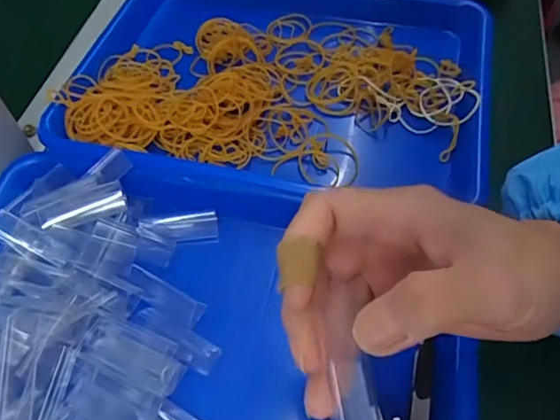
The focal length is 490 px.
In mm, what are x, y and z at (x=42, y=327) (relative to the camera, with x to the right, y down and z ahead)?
(-139, 69, 283)

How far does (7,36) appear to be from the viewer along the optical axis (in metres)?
1.993

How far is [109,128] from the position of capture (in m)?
0.369

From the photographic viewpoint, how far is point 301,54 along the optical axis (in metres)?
0.441

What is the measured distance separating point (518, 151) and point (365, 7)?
464 mm

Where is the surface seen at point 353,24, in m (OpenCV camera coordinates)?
(0.068, -0.174, 0.466)

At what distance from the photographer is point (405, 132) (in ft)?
1.281

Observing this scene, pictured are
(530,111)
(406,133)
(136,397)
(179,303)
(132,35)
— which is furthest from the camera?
(530,111)

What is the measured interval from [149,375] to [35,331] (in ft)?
0.233

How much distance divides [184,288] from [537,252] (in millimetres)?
211

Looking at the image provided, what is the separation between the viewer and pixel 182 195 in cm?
35.0

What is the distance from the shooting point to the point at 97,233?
31.5 cm

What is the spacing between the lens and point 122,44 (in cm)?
53.6

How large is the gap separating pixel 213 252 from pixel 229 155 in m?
0.078

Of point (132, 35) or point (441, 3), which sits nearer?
point (441, 3)

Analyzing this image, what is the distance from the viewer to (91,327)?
28.8 centimetres

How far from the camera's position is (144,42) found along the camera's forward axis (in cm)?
53.2

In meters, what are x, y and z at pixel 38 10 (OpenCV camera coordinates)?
(-0.971, -0.801, 1.935)

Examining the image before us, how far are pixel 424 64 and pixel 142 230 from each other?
27.9cm

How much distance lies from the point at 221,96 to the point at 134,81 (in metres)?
0.084

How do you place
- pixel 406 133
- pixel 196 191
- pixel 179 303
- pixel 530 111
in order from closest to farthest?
1. pixel 179 303
2. pixel 196 191
3. pixel 406 133
4. pixel 530 111

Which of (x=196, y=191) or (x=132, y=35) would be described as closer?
(x=196, y=191)

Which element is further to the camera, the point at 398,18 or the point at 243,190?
the point at 398,18
